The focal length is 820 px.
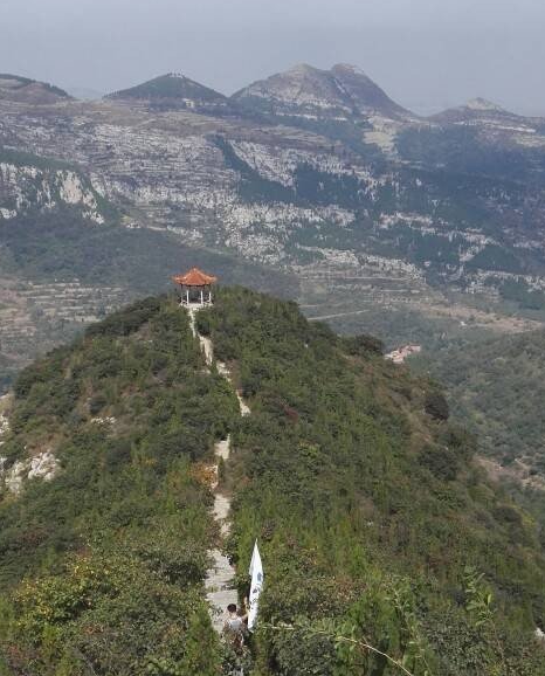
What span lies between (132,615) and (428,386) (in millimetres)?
40722

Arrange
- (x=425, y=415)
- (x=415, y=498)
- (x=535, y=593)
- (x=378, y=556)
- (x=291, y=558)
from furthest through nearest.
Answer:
(x=425, y=415) → (x=415, y=498) → (x=535, y=593) → (x=378, y=556) → (x=291, y=558)

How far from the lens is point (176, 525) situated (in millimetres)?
23668

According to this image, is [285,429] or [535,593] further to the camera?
[285,429]

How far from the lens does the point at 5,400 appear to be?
152 ft

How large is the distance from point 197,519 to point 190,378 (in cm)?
1576

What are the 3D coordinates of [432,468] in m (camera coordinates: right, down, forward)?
(7.85, 6.54, 39.88)

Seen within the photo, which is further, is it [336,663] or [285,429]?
[285,429]

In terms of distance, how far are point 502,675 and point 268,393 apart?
33.1m

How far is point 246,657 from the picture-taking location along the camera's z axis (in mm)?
15313

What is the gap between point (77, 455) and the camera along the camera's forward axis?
34335 mm

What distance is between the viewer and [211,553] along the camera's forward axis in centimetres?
2346

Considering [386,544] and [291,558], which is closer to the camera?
[291,558]

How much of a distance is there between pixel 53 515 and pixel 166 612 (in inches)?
590

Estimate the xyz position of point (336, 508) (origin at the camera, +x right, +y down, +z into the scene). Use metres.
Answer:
(2.14, 5.80, 27.11)

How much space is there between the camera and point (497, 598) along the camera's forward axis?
24310mm

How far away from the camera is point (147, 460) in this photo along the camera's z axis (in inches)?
1243

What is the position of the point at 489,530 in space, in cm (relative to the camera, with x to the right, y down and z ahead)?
(946, 849, 3517)

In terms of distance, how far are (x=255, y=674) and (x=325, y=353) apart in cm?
3692

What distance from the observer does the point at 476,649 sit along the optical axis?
43.2 ft

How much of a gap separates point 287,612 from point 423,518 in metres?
16.6

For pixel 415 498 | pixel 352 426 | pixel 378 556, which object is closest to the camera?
pixel 378 556

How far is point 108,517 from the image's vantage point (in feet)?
85.8
